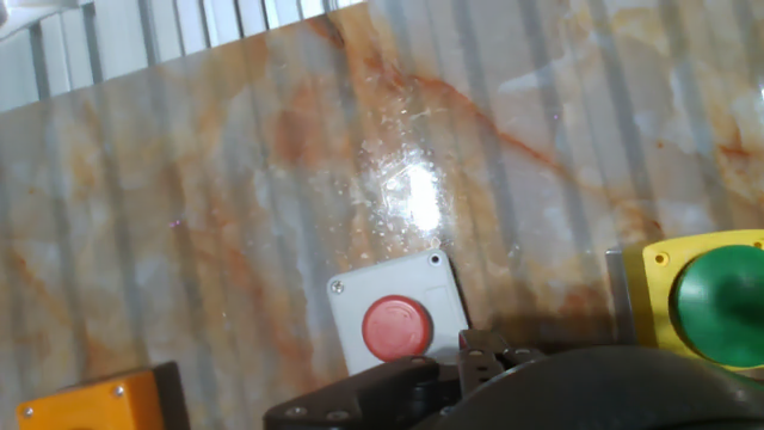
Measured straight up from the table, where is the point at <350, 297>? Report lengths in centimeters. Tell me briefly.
Its height is 6.9 centimeters.

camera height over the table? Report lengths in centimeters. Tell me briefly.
The camera is at 37.4 centimeters.

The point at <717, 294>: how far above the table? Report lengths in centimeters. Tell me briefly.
It's 8.7 centimeters up.

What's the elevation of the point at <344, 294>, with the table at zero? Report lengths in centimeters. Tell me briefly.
It's 6.8 centimeters up.

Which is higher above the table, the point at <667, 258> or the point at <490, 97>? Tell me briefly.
It's the point at <667, 258>.

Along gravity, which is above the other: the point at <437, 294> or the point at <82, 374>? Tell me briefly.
It's the point at <437, 294>.

